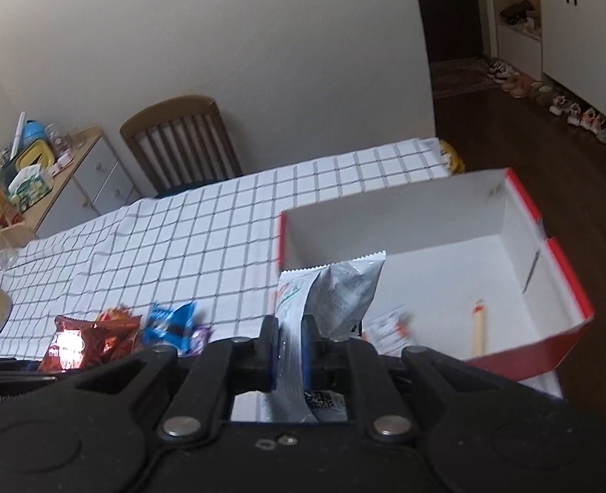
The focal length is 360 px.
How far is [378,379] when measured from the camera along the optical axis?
0.077m

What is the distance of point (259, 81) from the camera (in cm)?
113.1

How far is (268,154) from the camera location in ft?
4.388

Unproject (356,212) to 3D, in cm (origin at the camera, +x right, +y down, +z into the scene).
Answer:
(6.0, -3.8, 39.9)

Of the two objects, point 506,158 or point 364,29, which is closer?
point 364,29

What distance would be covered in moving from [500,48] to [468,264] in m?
2.740

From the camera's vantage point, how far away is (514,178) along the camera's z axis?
0.338 meters

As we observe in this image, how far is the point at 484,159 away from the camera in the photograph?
1626mm

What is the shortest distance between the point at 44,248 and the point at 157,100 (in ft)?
2.244

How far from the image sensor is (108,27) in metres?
0.912

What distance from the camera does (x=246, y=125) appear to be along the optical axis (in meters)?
1.245

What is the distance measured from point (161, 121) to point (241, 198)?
75.7 cm

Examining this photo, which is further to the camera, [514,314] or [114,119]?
[114,119]

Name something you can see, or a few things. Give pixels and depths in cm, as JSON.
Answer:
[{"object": "white snack packet", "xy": [329, 297], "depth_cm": 14.2}, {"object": "red box", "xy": [550, 258], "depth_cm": 27.3}]

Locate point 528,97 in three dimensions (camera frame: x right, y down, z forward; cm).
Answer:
(155.2, -100.0, 192.9)

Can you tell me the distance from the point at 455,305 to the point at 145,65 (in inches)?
47.04

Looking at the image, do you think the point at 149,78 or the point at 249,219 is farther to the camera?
the point at 149,78

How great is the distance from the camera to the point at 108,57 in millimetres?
988
